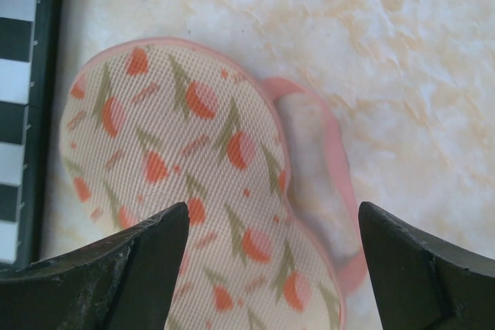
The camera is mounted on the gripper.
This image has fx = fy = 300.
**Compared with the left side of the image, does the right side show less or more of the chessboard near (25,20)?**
Less

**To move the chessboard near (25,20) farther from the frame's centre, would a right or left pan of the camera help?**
Right

